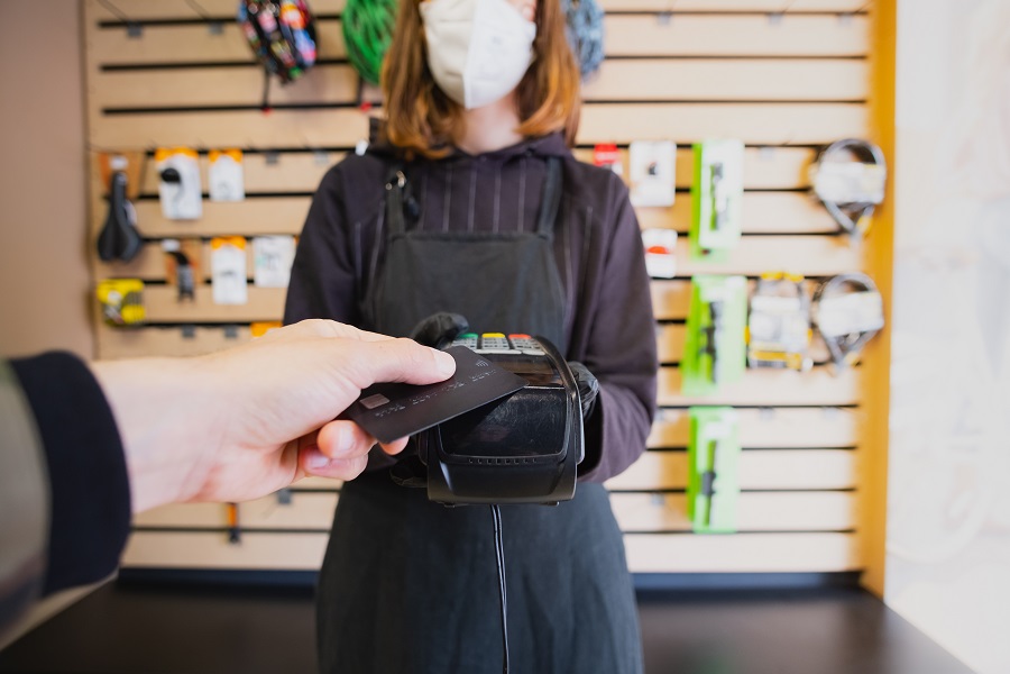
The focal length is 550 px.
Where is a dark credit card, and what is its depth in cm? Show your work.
Position in the image: (431, 398)
Edges: (341, 418), (525, 380)
Size in pixels = √((525 - 341)² + (418 - 380)²) = 188 px
Actual size ≈ 8.3 cm
Distance = focal length · actual size / size in pixels = 550 · 8.3 / 188 = 24.3 cm
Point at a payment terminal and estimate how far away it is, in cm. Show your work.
Position in the image: (510, 431)
Edges: (460, 503), (557, 351)
Size in pixels = √((557 - 460)² + (503 - 351)²) = 180 px
Actual size ≈ 8.4 cm
Distance = focal length · actual size / size in pixels = 550 · 8.4 / 180 = 25.7 cm
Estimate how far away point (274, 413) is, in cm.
24.7
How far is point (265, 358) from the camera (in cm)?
24.3
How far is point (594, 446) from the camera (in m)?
0.332
